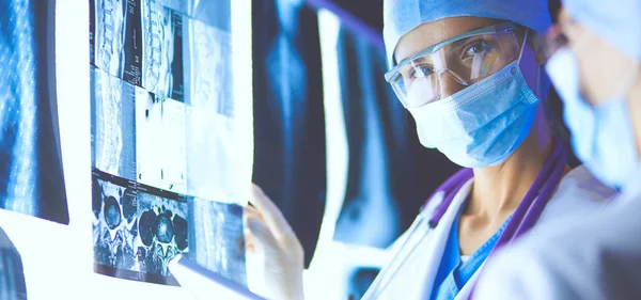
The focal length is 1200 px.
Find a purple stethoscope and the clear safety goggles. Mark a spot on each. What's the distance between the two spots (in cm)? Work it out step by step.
Purple stethoscope: pixel (526, 205), depth ≈ 122.1 cm
Clear safety goggles: pixel (454, 64), depth ≈ 125.7 cm
Offset across the image ≈ 16.1 cm
Depth offset = 125.7 − 122.1 = 3.6 cm
Straight-line distance = √(offset across the image² + depth offset²) = √(16.1² + 3.6²) = 16.5 cm
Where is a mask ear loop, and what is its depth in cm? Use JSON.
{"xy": [537, 67], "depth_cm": 127.0}
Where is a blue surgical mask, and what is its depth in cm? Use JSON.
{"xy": [480, 120], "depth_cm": 124.7}
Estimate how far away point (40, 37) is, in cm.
104.2
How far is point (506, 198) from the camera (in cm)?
129.0
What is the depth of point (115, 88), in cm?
110.4
